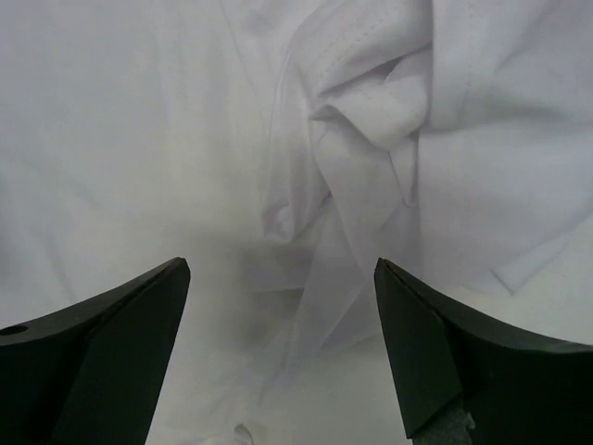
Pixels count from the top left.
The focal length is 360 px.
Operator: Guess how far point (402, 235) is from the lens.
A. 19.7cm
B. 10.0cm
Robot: A. 19.7cm
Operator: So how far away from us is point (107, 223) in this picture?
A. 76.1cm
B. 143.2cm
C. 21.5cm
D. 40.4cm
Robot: C. 21.5cm
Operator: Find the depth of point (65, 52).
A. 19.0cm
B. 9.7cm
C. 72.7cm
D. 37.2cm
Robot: A. 19.0cm
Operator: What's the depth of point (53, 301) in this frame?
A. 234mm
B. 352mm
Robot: A. 234mm
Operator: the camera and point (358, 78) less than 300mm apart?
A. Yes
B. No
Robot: A. Yes
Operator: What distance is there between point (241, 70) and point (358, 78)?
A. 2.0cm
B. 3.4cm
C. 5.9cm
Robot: C. 5.9cm
